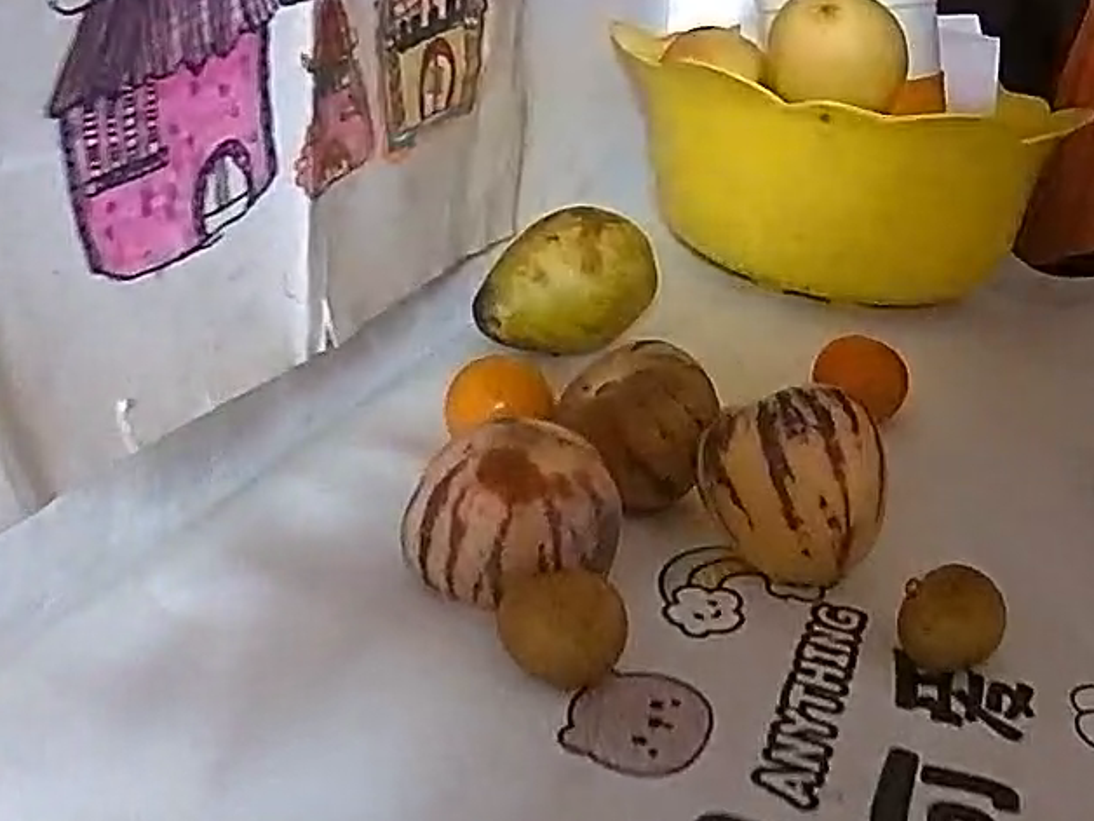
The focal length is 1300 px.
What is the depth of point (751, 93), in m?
0.465
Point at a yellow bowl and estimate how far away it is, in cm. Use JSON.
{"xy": [826, 199], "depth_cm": 48.2}
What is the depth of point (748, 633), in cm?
31.4
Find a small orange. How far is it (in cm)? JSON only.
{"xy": [497, 380], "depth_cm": 37.6}
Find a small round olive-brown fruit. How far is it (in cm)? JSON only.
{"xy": [565, 624], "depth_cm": 28.2}
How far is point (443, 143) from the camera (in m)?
0.417
